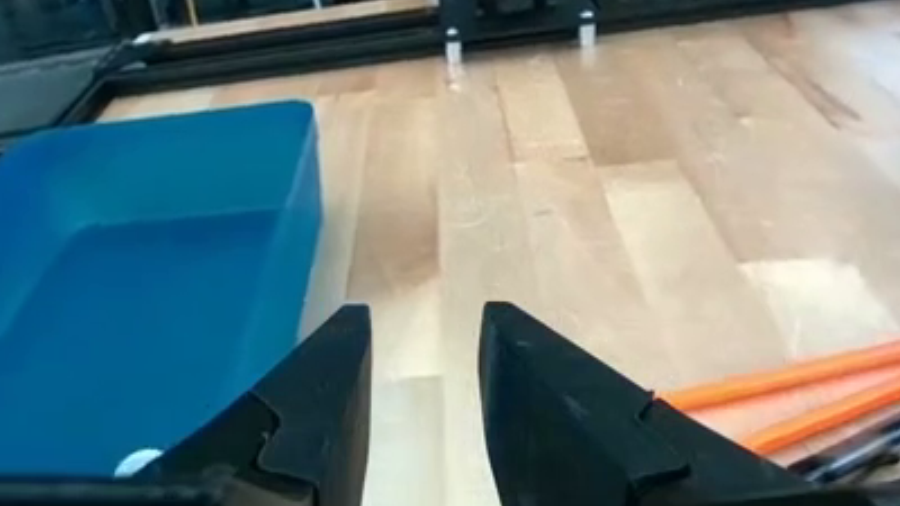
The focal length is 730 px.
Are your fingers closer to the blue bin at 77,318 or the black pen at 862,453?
black pen

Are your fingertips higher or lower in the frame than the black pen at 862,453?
higher

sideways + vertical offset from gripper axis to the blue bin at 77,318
0.163 m left, then 0.131 m down

